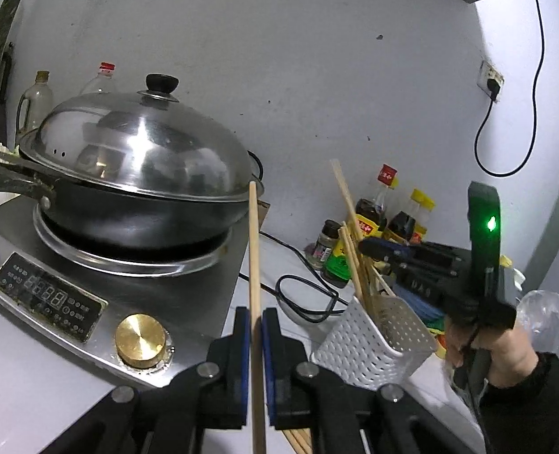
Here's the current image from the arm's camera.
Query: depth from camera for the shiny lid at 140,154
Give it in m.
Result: Roughly 0.210 m from the viewpoint.
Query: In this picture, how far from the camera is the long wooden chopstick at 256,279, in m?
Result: 0.145 m.
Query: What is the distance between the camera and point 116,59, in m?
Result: 0.467 m from the camera.
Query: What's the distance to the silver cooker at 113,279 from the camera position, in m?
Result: 0.221 m from the camera.
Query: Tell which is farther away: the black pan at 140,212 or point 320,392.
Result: Probably the black pan at 140,212.
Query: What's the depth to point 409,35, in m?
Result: It's about 0.470 m away.
